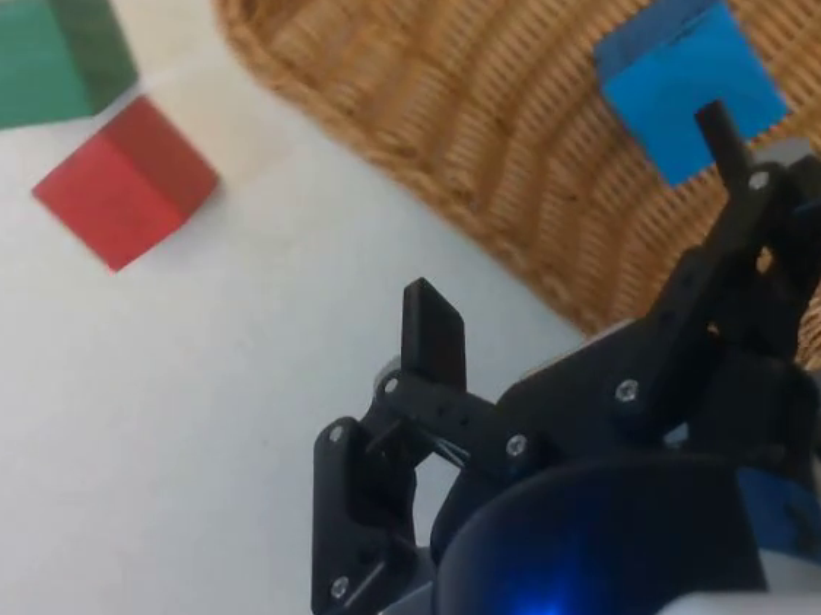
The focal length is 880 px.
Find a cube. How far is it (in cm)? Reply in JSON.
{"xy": [136, 181], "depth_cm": 37.9}
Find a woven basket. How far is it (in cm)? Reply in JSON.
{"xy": [454, 79], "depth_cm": 37.3}
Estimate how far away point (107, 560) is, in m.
0.592
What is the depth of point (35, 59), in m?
0.350
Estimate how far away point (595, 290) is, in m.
0.384
